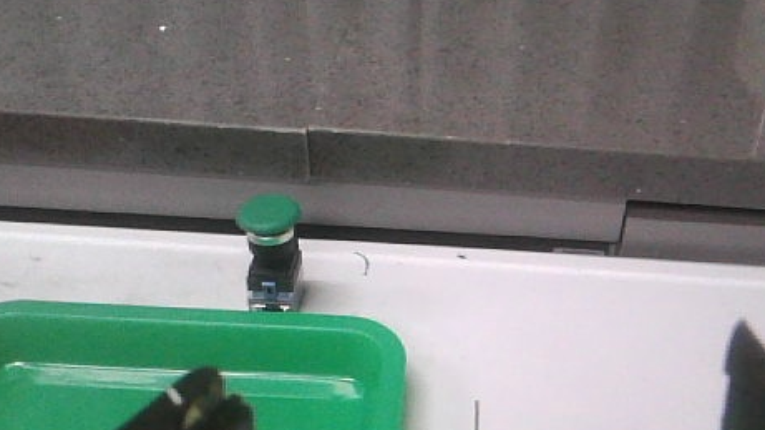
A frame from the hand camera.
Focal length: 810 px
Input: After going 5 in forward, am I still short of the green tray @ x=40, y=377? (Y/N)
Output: Y
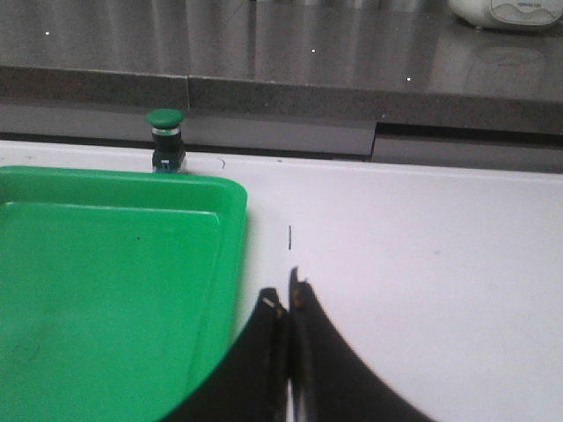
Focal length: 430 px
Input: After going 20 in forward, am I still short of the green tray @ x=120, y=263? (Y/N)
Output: N
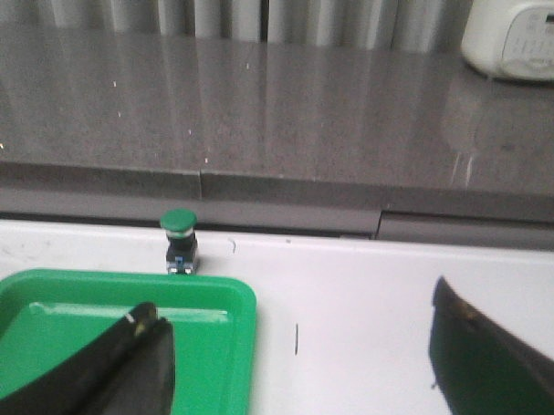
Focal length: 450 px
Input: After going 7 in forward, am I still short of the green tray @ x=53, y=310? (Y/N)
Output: Y
